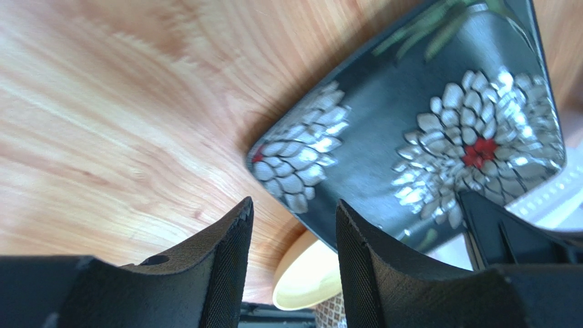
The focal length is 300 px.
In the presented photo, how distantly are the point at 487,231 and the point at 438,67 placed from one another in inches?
5.71

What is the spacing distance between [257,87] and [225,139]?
3.7 centimetres

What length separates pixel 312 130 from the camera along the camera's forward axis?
7.69 inches

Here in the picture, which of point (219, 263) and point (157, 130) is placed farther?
point (157, 130)

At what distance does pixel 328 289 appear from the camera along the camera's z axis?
1.350 ft

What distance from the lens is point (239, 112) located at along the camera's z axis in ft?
0.557

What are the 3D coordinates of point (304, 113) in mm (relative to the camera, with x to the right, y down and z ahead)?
(6, -34, 187)

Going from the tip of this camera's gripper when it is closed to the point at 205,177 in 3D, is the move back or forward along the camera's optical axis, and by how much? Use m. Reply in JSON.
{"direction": "forward", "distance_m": 0.041}

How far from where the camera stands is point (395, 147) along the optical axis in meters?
0.222

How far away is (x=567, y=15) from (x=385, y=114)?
0.229m

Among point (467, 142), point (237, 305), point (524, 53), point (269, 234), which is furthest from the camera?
point (269, 234)

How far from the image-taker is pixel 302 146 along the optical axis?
0.199 m

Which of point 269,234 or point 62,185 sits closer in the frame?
point 62,185

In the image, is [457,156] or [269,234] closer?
[457,156]

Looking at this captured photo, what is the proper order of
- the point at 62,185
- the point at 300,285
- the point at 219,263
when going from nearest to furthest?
the point at 219,263 < the point at 62,185 < the point at 300,285

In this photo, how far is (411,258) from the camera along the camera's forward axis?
78mm

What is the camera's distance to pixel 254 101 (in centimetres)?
17.0

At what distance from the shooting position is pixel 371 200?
0.242m

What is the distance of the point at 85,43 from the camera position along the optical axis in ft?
0.373

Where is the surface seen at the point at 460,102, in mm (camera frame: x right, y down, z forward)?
(122, -47, 217)

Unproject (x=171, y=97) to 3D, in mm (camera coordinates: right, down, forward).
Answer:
(-61, -34, 144)

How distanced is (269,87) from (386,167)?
0.115m

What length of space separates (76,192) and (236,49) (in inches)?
4.37

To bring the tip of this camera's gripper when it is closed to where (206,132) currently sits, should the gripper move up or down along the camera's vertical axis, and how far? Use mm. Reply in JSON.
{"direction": "up", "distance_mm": 38}

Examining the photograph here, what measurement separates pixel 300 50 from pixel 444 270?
0.135m

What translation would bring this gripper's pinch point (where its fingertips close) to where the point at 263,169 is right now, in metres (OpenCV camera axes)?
(-0.021, -0.017, 0.049)

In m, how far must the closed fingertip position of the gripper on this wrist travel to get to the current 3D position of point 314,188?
0.072
